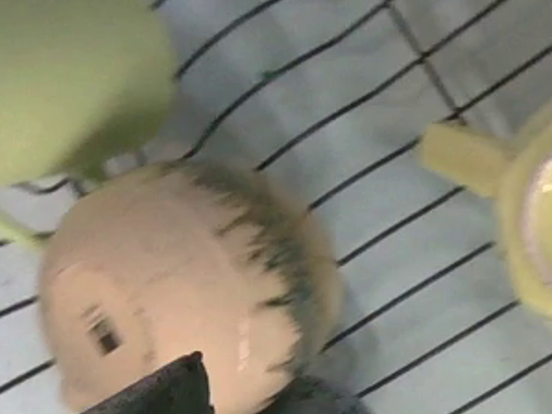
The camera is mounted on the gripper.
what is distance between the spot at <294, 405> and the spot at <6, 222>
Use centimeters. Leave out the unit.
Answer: 12.7
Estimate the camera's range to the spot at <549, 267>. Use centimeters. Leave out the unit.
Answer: 19.6
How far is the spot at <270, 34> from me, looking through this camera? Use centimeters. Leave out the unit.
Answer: 36.8
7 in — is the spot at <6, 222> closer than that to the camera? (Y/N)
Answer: N
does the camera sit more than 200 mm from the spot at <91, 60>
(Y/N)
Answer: Y
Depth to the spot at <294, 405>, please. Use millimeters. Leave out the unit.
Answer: 316
